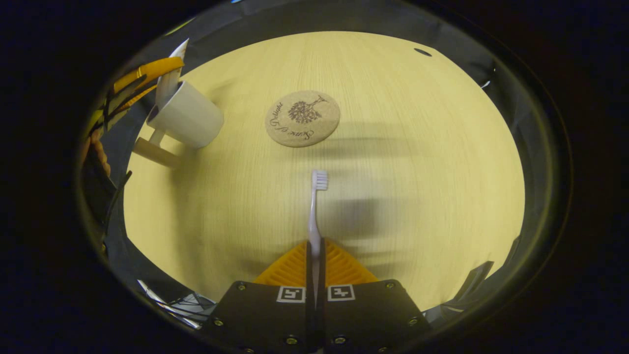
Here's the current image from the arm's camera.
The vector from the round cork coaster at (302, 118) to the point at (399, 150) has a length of 136 mm.
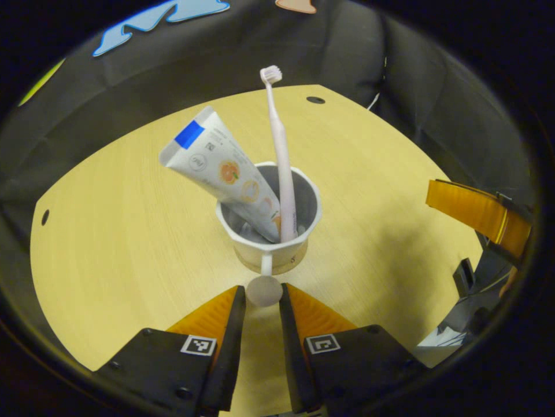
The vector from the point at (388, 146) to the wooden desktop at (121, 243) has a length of 599 mm.
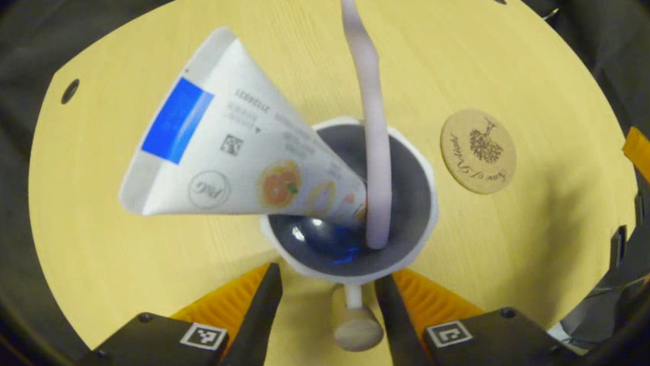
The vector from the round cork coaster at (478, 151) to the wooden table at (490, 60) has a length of 173 mm.
